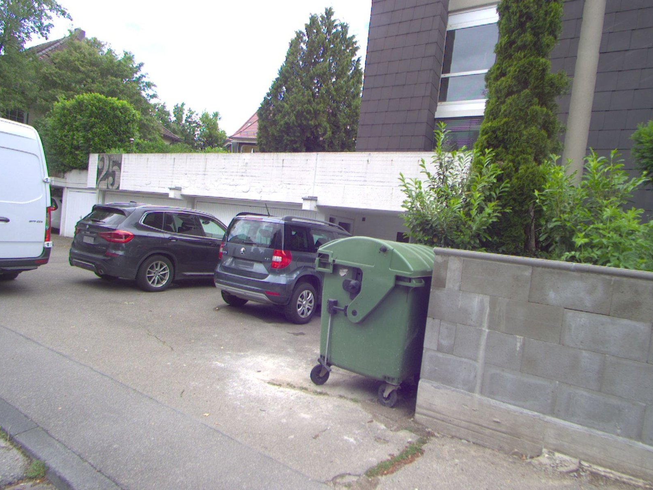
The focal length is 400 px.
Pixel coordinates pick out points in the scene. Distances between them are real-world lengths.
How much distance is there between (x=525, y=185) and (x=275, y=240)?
3.51 metres

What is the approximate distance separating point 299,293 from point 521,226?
332 centimetres

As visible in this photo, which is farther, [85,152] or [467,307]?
[85,152]

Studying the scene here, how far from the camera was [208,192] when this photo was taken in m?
12.6

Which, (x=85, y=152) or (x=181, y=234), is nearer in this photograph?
(x=181, y=234)

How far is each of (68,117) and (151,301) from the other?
13.9m

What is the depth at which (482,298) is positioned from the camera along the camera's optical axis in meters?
3.08

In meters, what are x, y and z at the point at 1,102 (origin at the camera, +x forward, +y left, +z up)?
(20.20, 15.95, 6.70)

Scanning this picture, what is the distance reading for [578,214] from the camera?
4002 millimetres

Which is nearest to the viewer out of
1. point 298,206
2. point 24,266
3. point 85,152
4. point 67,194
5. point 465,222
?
point 465,222

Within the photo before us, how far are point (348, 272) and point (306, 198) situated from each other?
715cm

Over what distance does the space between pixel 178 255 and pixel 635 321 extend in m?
7.53

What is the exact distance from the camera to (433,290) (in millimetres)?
3283

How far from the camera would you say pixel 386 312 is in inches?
137

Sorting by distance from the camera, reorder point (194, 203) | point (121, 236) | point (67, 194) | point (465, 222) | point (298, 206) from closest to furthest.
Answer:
point (465, 222) < point (121, 236) < point (298, 206) < point (194, 203) < point (67, 194)

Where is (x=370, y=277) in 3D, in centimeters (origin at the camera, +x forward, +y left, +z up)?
(347, -38, -27)

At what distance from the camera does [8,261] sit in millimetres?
6199

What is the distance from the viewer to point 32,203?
21.2 feet

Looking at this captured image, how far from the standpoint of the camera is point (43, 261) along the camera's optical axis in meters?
6.67

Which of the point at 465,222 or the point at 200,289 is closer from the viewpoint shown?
the point at 465,222

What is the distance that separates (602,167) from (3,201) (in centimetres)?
787

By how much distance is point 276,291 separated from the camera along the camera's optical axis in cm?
611

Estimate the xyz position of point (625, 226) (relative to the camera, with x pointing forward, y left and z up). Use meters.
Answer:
(3.15, -2.37, 0.14)
